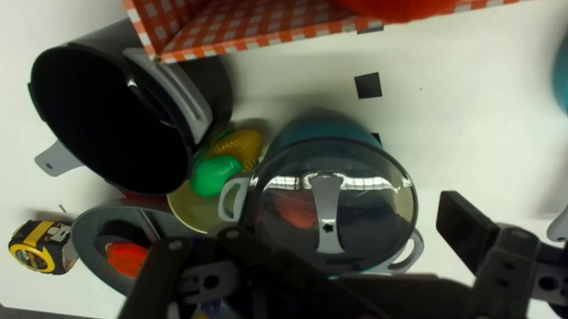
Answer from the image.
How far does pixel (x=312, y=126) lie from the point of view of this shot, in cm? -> 26.1
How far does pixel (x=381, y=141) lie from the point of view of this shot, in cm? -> 28.2
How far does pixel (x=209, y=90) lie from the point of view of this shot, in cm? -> 20.4
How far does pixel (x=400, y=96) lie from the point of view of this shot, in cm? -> 25.4
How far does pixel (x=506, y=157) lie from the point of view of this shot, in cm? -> 26.7
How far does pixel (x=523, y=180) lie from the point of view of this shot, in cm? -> 27.7
